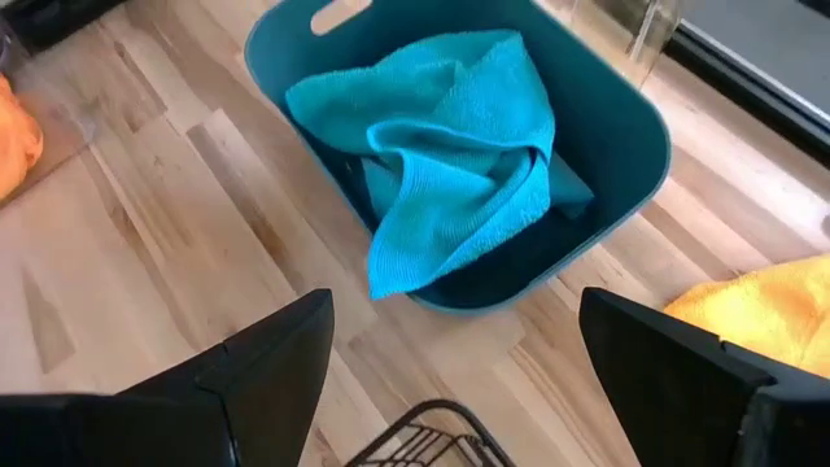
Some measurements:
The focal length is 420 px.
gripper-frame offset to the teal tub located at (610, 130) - right by 11cm / up by 2cm / forward by 20cm
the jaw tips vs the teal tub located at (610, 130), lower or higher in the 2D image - lower
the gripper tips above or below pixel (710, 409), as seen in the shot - above
